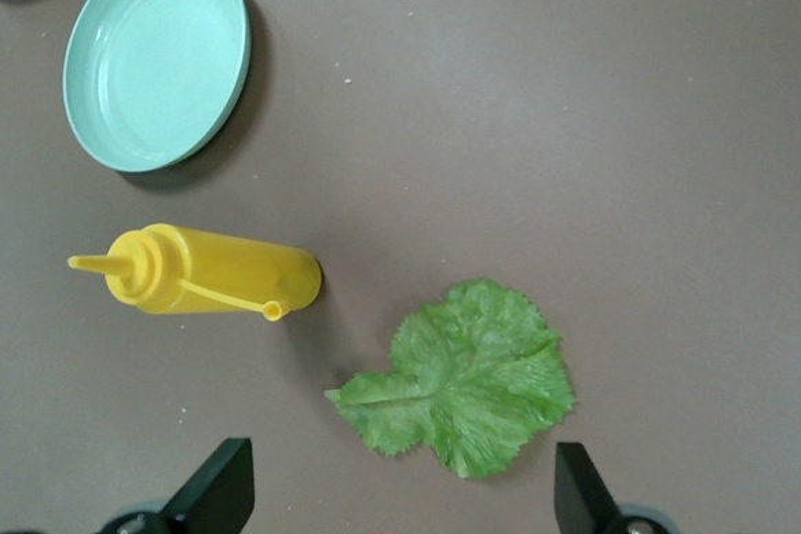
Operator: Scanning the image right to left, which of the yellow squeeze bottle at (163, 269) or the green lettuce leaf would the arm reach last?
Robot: the yellow squeeze bottle
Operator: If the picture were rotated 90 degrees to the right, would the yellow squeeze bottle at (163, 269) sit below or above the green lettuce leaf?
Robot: above
